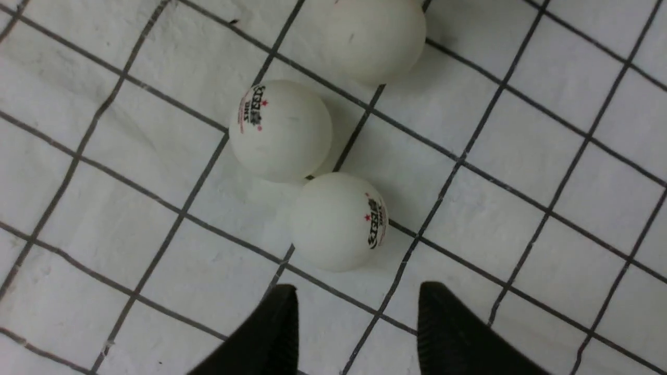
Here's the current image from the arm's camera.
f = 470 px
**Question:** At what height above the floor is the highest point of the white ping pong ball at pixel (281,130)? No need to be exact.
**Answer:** around 4 cm

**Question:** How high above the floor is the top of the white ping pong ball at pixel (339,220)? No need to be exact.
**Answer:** around 4 cm

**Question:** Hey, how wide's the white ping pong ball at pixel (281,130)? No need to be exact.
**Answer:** around 4 cm

